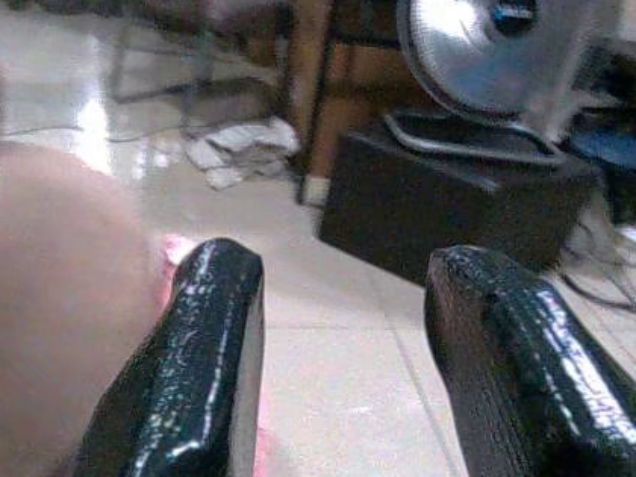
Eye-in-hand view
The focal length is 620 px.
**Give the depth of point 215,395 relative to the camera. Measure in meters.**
Roughly 0.062 meters.

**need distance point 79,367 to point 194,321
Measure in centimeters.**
Roughly 60.0 centimeters.

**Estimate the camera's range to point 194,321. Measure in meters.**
Roughly 0.068 meters.

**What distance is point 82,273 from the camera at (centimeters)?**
Roughly 69.5 centimeters.

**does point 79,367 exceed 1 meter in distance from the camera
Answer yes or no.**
No.

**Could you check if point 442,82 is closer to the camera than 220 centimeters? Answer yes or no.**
Yes.

